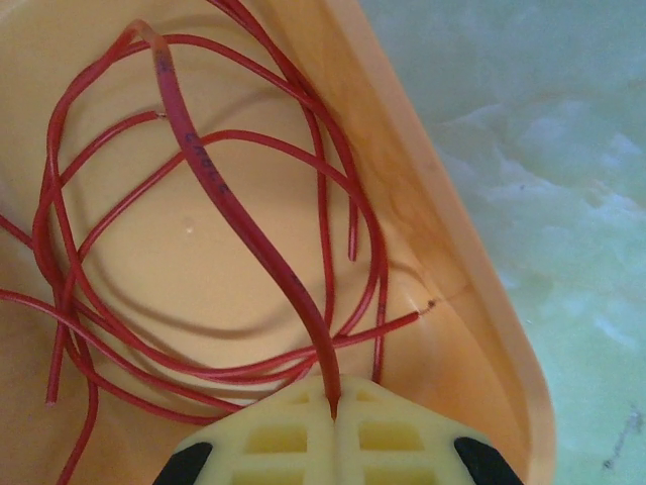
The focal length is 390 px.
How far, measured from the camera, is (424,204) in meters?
0.09

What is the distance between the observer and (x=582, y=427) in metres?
0.15

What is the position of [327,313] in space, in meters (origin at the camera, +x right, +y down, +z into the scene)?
(0.001, 0.027, 0.151)

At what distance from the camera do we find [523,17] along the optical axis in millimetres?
142

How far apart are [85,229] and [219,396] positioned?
87 mm

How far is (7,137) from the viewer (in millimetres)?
156

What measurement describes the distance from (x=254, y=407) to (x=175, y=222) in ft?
0.33

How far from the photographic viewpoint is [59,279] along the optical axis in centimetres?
15.6

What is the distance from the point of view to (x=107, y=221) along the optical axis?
0.16 meters

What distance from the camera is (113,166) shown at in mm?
155

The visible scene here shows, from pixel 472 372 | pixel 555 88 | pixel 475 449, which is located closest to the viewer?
pixel 475 449

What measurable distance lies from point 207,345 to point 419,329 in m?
0.08

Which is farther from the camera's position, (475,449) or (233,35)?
(233,35)

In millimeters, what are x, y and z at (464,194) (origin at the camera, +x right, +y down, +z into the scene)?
(53, -18, 149)

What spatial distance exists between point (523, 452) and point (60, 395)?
159mm

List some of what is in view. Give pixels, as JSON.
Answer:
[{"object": "red cable", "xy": [233, 216]}]

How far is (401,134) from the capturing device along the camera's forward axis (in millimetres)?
85

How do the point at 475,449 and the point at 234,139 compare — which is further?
the point at 234,139
